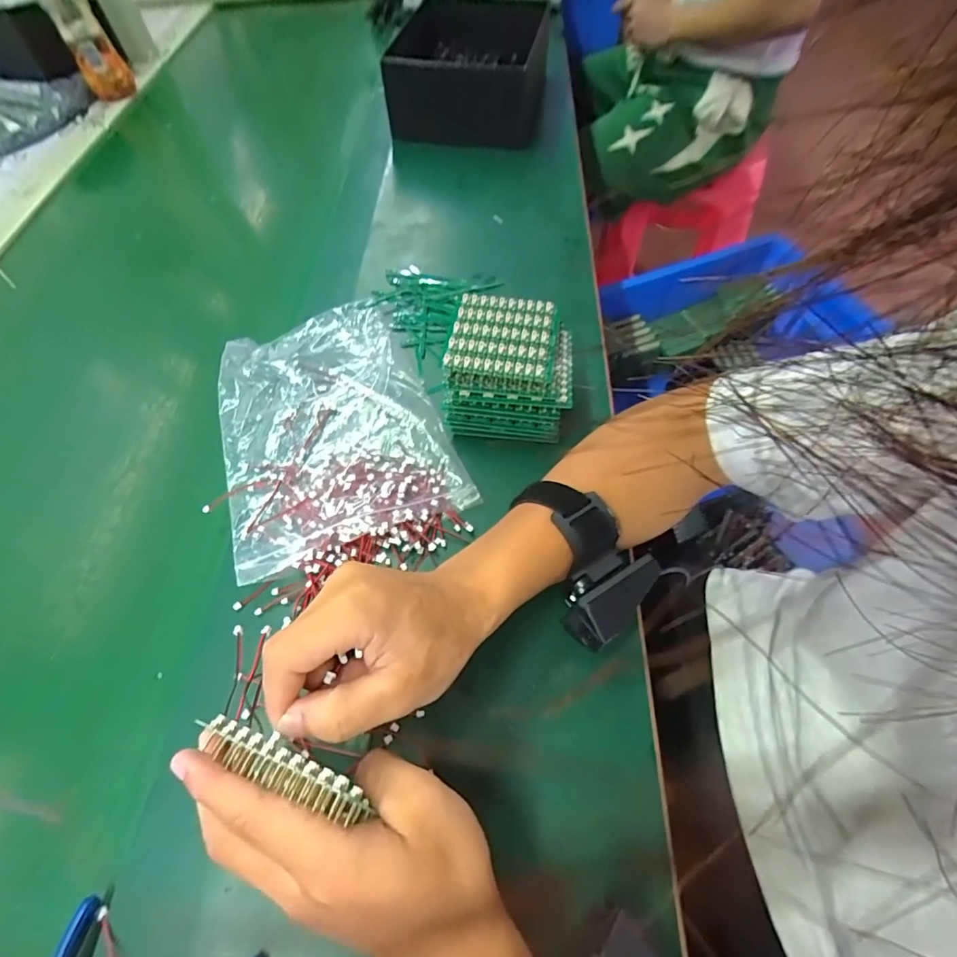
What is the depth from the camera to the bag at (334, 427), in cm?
40.3
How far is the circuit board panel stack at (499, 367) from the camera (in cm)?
39.0
